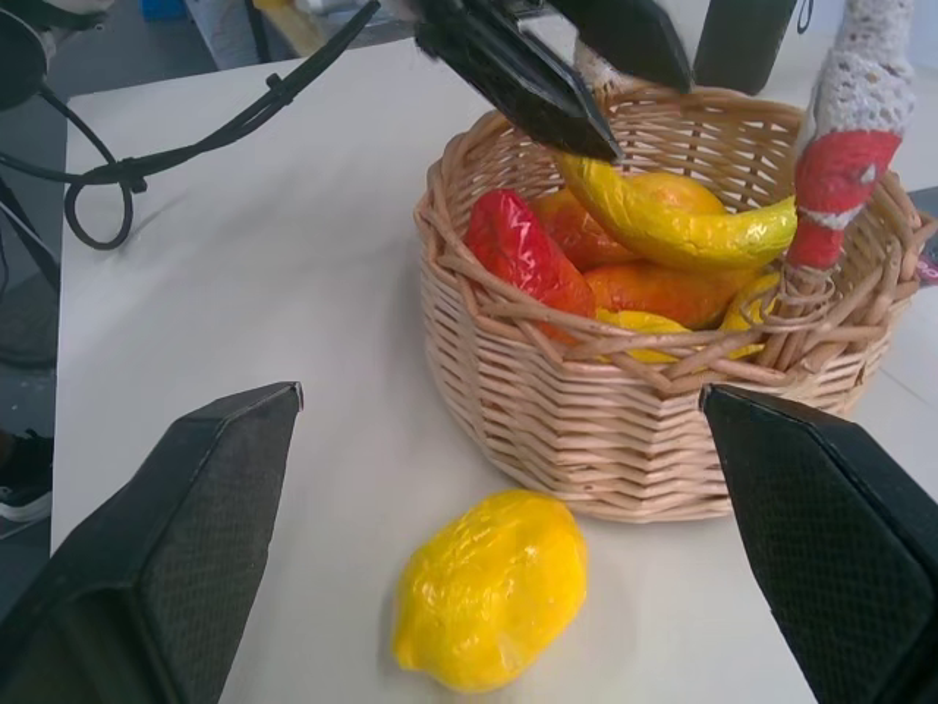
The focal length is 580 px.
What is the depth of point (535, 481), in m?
0.231
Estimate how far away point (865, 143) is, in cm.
13.5
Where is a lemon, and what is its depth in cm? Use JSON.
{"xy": [493, 587], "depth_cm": 17.6}
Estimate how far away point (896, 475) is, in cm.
6.5
